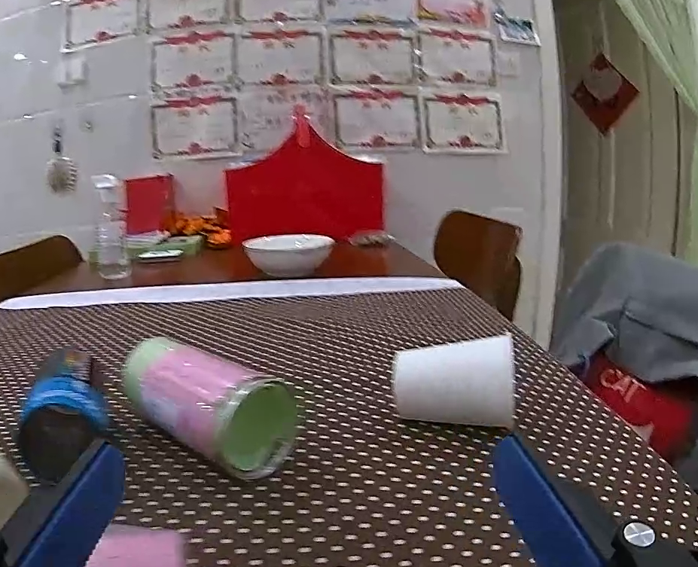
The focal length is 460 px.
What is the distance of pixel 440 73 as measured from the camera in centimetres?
134.8

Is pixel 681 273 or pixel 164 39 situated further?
pixel 164 39

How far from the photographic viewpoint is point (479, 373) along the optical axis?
0.32 m

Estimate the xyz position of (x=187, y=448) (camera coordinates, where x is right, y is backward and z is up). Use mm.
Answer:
(-119, -314, -122)

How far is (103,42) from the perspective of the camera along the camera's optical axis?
1.19 metres

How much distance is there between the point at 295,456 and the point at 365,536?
9.2cm

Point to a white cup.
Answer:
(458, 383)

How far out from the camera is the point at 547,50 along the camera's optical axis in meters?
1.37

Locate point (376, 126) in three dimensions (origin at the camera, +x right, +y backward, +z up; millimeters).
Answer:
(90, -1365, 477)

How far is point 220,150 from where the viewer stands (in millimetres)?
1326

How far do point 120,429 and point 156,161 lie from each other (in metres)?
1.17

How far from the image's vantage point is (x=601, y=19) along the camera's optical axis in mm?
1851

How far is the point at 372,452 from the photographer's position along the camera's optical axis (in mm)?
313

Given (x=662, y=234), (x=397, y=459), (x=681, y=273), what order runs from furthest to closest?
(x=662, y=234), (x=681, y=273), (x=397, y=459)

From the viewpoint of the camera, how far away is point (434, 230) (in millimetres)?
1460

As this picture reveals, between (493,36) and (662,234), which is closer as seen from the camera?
(493,36)

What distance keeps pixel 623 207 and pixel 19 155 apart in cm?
257.5

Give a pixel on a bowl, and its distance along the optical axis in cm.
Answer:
[288, 253], 81.5 cm

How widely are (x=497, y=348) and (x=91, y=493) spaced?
0.29 metres
